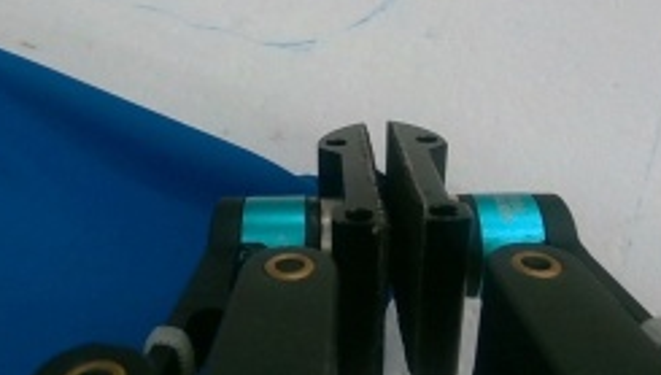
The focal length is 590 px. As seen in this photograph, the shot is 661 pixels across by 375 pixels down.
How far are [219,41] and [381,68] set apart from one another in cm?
4.4

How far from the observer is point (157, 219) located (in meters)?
0.127

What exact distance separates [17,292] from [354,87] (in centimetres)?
8.8

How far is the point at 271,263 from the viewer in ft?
0.242

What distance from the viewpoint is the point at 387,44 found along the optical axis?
0.152 metres

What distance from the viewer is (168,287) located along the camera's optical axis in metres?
0.120

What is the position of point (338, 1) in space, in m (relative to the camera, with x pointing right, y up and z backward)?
(0.002, 0.051, -0.161)

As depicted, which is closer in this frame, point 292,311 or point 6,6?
point 292,311

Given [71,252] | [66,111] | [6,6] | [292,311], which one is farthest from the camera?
[6,6]

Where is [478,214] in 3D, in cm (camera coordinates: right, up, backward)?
(2.2, -0.4, -8.7)

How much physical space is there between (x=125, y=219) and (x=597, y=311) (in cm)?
9.5

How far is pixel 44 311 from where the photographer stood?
0.115 meters

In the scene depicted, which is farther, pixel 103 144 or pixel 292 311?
pixel 103 144

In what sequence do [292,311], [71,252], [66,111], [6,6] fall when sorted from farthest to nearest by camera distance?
[6,6], [66,111], [71,252], [292,311]

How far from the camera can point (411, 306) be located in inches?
3.44

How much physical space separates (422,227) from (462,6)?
0.312ft

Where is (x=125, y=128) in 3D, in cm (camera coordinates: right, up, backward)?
(-4.8, 1.4, -13.7)

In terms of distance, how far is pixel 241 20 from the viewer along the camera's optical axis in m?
0.159

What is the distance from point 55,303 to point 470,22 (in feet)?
0.392

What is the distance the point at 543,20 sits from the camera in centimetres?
15.4

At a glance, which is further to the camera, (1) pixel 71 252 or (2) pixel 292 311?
(1) pixel 71 252

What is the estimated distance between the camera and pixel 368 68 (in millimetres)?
149

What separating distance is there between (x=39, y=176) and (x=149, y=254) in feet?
0.108
